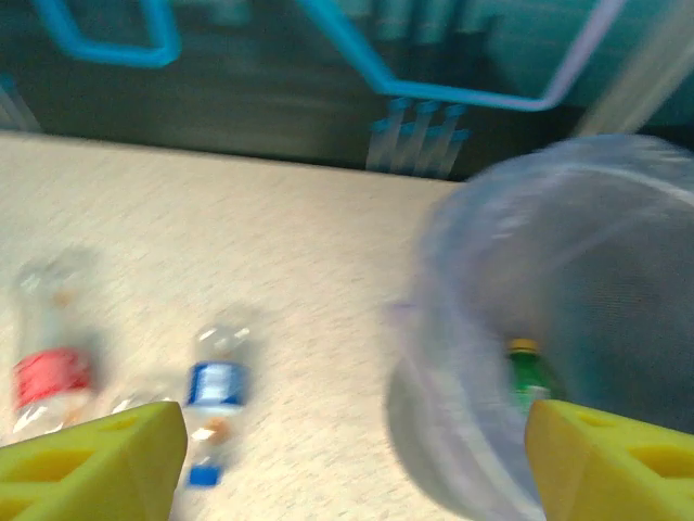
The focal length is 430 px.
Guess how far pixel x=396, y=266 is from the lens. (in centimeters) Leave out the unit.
57.1
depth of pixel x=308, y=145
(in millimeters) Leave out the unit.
616
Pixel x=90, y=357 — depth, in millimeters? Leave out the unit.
476
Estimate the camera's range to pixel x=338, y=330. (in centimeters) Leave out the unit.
52.0
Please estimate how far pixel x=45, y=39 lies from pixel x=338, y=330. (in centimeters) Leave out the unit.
48.7
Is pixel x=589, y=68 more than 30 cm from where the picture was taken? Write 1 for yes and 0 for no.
1
